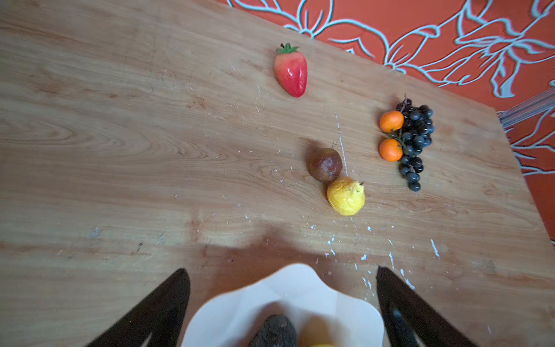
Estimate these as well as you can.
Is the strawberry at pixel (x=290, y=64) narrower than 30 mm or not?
nope
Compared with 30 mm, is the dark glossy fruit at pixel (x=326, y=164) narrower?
nope
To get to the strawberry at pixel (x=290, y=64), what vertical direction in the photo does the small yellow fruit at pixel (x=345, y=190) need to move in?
up
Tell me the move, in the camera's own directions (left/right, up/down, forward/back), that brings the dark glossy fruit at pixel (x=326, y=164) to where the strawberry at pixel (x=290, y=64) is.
53 mm left, 164 mm up, 49 mm forward
